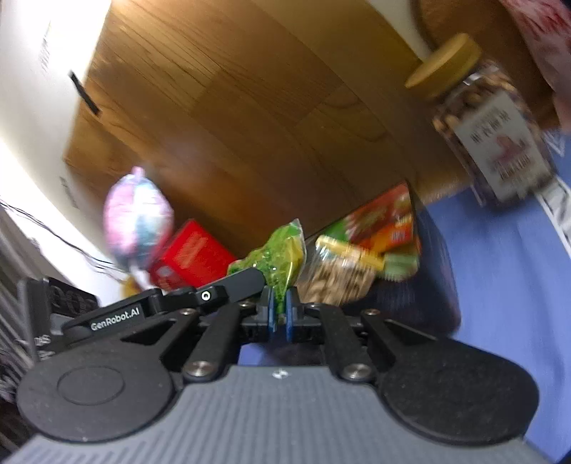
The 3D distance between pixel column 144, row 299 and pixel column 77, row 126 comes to 50 cm.
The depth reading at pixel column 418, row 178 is 31 cm.
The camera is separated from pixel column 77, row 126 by 40 cm.
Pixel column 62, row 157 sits 47 cm from the camera.
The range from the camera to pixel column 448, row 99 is 16 cm.
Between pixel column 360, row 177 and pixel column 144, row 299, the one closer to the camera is pixel column 144, row 299.
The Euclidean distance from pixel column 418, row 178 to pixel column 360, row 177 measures 8 cm.
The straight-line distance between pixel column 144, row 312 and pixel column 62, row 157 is 62 cm.
